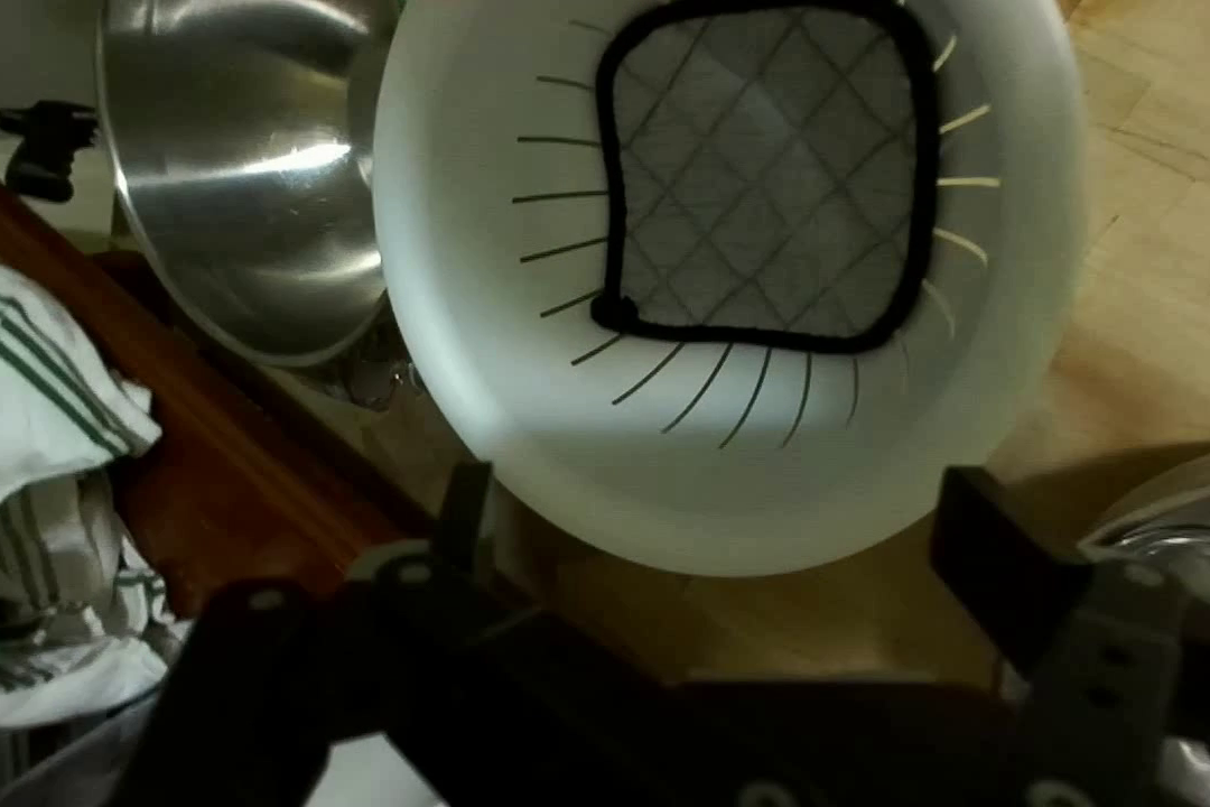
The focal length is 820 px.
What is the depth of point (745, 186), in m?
0.390
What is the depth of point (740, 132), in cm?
38.1
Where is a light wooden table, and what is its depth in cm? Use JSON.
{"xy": [1144, 279], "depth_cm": 34.3}
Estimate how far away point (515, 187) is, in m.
0.390
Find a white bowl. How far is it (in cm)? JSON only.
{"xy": [508, 382], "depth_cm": 37.0}
